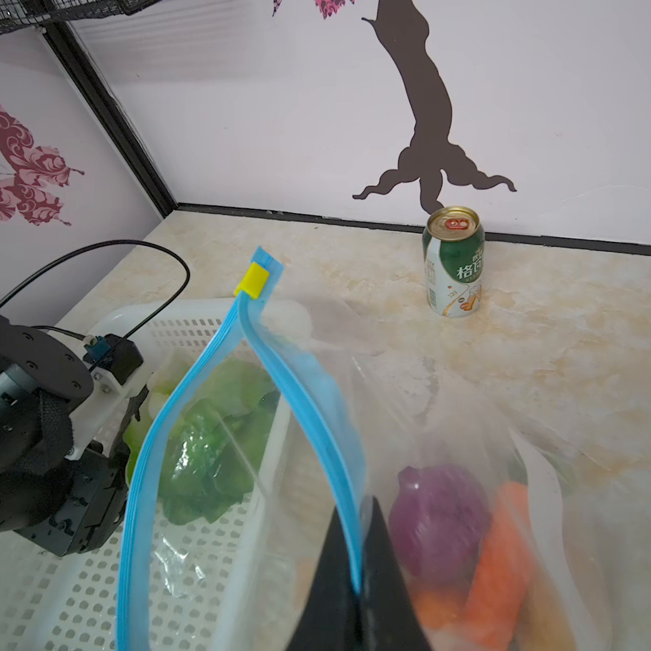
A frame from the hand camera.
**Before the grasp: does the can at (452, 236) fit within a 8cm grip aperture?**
Yes

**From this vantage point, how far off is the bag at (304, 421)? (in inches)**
3.3in

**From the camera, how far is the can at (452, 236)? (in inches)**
14.6in

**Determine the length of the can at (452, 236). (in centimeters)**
11.9cm

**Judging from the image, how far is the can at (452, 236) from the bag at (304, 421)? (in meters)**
0.322m

